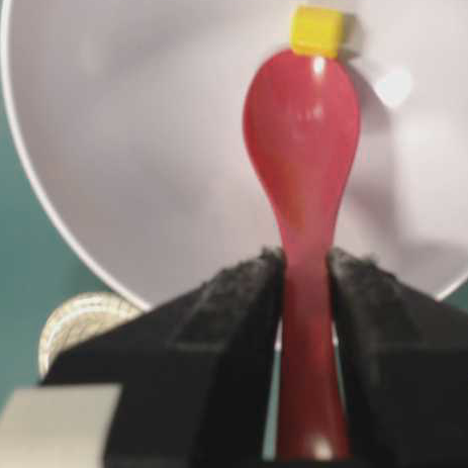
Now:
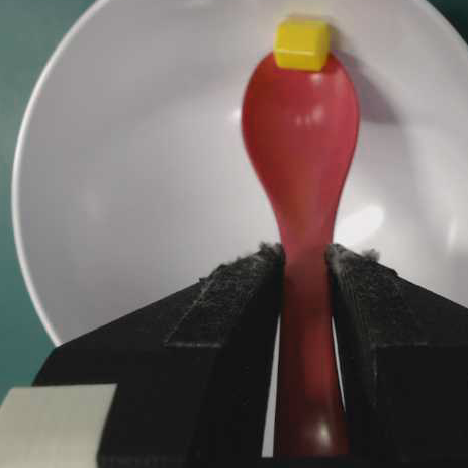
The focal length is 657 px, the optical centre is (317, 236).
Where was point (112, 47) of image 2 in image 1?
out of view
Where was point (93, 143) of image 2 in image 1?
out of view
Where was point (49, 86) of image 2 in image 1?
out of view
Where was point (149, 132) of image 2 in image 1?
out of view
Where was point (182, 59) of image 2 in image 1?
out of view
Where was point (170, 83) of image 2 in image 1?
out of view
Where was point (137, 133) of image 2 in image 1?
out of view
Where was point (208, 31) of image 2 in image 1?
out of view
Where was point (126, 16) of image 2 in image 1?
out of view
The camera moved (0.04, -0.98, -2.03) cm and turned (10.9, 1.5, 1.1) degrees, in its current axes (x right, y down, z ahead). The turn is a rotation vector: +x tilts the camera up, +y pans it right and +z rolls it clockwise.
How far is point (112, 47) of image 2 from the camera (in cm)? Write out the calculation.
Same point in image 1: out of view, so can't triangulate
Depth ~ 21.2 cm
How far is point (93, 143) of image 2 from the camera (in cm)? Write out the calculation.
Same point in image 1: out of view, so can't triangulate
Depth ~ 22.4 cm
